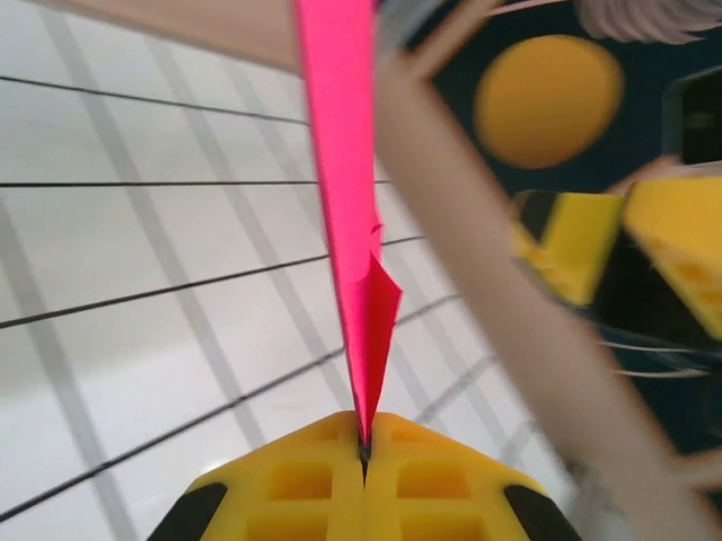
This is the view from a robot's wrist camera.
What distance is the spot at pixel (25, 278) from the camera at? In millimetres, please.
278
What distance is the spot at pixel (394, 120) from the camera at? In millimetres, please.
755
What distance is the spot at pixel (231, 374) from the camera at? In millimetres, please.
341
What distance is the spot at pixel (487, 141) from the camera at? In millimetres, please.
676
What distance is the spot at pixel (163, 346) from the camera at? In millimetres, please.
316
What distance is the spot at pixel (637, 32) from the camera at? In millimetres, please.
557
